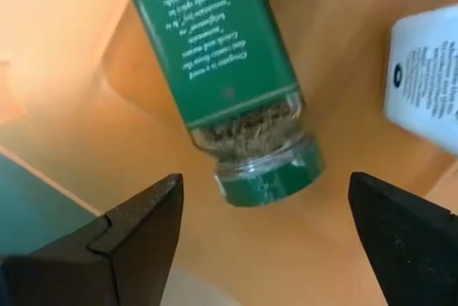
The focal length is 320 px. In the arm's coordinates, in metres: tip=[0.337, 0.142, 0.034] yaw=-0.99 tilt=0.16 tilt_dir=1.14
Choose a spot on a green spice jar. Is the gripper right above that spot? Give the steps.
Green spice jar: pixel (214, 57)
Going straight down, the gripper lands at: (267, 175)
Error right in the image ≈ -0.019 m
Error up in the image ≈ 0.044 m
Image right, in the arm's axes = (cos(yaw), sin(yaw)) = (cos(-0.99), sin(-0.99)) = (0.549, -0.836)
Image up, in the arm's axes = (-sin(yaw), cos(yaw)) = (0.836, 0.549)
Move = error right * image right + error up * image up = -0.019 * (0.549, -0.836) + 0.044 * (0.836, 0.549) = (0.026, 0.040) m
Target = tip + move = (0.337, 0.142) + (0.026, 0.040) = (0.363, 0.182) m
Distance to move = sqrt(0.026^2 + 0.040^2) = 0.048 m
Lined up (within 0.02 m)? 0.048 >= 0.02, so no
